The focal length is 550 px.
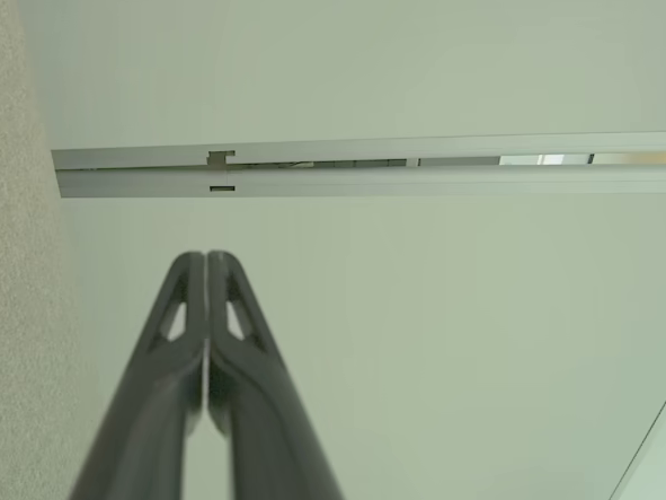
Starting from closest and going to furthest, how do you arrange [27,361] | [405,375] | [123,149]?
[27,361], [123,149], [405,375]

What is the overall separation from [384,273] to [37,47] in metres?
0.571

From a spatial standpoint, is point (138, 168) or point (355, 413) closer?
point (138, 168)

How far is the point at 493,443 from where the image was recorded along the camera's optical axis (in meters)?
1.099

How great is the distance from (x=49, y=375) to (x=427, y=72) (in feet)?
1.837

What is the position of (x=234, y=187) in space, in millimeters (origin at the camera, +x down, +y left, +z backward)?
(-86, 131, -745)

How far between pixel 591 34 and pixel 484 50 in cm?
12.5

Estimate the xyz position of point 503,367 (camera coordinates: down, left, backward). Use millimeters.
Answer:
(191, -270, -997)

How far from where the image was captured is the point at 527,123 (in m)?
0.772

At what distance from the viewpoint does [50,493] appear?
34.5 centimetres

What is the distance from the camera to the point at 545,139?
2.604ft

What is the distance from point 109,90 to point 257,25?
0.648 ft

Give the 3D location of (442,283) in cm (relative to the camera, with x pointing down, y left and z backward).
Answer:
(4.9, -15.7, -88.5)

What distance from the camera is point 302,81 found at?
68.2 cm

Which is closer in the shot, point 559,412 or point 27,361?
point 27,361

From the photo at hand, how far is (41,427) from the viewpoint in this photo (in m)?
0.335

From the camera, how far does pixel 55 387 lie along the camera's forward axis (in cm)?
36.3

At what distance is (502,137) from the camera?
0.777m

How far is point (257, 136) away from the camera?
27.90 inches

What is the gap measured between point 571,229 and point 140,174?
609 millimetres

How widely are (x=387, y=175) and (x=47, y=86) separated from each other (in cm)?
45.9

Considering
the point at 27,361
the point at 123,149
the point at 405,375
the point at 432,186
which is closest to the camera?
the point at 27,361

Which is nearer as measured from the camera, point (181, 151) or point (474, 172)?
point (181, 151)
